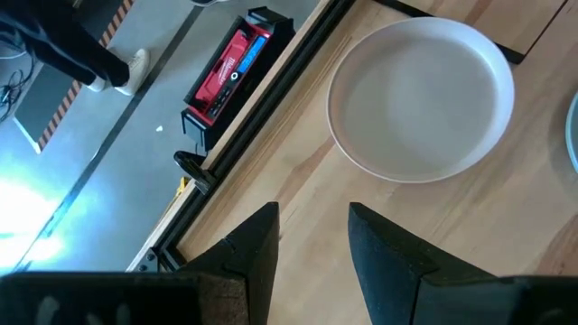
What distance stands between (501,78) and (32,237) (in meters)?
2.619

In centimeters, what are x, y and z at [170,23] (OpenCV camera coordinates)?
(-75.1, -88.3, 180.4)

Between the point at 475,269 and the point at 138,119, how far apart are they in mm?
1972

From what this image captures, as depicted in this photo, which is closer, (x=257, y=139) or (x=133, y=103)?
(x=257, y=139)

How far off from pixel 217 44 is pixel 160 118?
0.535 m

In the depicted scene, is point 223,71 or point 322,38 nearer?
point 322,38

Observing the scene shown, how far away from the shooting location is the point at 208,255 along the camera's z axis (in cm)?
6.6

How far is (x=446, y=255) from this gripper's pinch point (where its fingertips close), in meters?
0.050

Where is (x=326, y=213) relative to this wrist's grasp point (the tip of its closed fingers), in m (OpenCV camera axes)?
(0.032, 0.039, 0.238)

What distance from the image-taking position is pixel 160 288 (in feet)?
0.115

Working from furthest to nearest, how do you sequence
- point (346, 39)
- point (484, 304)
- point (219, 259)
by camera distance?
point (346, 39) → point (219, 259) → point (484, 304)

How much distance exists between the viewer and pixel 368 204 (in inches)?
13.08

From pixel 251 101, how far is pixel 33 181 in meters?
2.425

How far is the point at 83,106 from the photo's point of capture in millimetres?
1981

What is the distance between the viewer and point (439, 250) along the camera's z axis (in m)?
0.069

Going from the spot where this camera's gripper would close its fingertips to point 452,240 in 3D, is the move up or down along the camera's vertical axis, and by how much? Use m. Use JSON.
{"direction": "down", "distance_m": 0.058}

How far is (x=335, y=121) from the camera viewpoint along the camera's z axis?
349 millimetres

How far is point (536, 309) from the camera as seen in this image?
3.7cm

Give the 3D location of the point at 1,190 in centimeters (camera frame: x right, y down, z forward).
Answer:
(-216.9, 19.5, 216.9)

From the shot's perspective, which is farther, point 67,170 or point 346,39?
point 67,170

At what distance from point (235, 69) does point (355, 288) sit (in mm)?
872

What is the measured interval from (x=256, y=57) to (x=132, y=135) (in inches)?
45.55

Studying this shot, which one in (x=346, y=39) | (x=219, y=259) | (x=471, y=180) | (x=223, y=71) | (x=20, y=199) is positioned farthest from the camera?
(x=20, y=199)

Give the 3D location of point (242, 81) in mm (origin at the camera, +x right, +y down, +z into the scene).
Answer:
(-165, -283, 994)

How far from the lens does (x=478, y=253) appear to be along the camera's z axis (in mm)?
285

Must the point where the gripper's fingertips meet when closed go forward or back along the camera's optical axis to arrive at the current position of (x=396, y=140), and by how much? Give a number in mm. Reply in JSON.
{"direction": "forward", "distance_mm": 221}

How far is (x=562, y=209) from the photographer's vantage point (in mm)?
267
